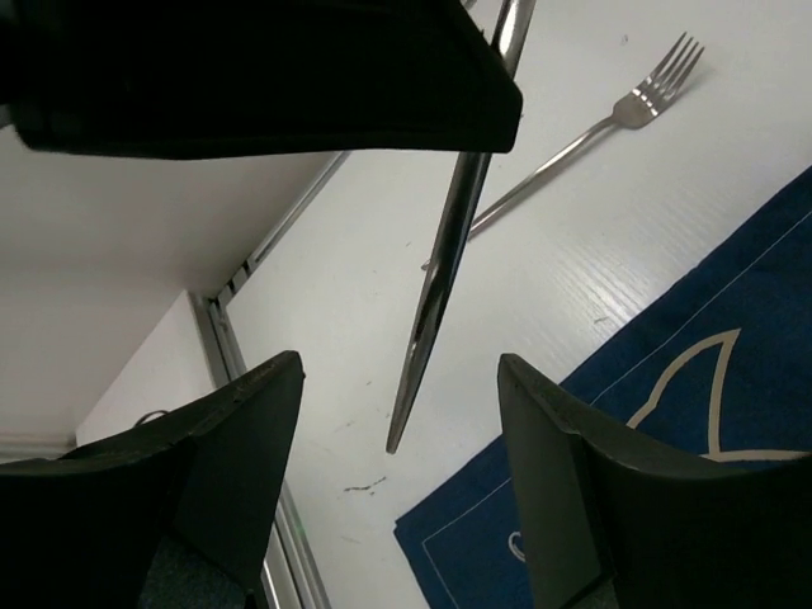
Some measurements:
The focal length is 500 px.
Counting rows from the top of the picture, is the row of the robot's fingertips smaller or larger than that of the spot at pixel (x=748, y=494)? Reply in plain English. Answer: The row number is smaller for the robot's fingertips.
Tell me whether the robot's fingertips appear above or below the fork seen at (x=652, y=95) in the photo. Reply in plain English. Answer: The robot's fingertips appear below the fork seen at (x=652, y=95) in the photo.
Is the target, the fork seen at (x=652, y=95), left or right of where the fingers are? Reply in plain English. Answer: Horizontally, the fork seen at (x=652, y=95) is offset from the gripper to the right.
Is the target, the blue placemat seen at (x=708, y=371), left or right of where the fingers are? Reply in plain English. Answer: Horizontally, the blue placemat seen at (x=708, y=371) is offset from the gripper to the right.
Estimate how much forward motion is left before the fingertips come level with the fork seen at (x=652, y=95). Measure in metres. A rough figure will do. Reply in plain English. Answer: For the fingertips to be even with the fork seen at (x=652, y=95), the arm must advance 0.22m.
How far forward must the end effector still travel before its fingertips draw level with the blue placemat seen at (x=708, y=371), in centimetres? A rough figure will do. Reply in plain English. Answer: The approach depth from the fingertips to the blue placemat seen at (x=708, y=371) is about 5cm.
